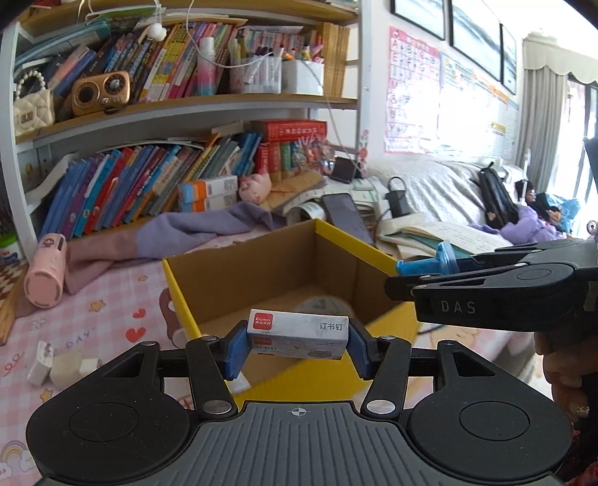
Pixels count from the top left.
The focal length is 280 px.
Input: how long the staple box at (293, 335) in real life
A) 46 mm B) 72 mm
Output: A
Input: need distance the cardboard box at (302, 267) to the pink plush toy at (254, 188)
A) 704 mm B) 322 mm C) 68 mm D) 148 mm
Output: B
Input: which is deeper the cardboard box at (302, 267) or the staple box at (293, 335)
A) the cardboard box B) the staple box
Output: A
